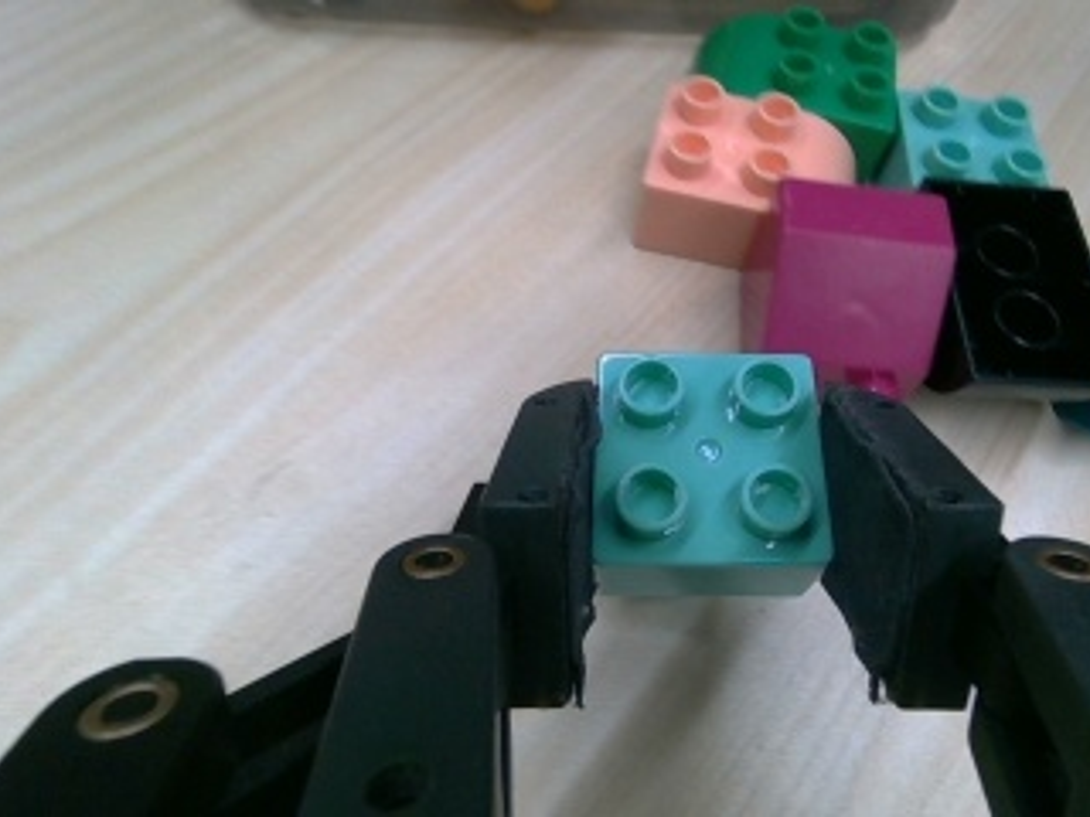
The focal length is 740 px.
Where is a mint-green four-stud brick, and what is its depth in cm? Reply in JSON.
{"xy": [710, 512], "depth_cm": 9.4}
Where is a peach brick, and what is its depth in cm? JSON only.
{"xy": [727, 161], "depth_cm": 15.1}
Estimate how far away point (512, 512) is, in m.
0.074
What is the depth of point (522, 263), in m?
0.158
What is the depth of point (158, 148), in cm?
16.1
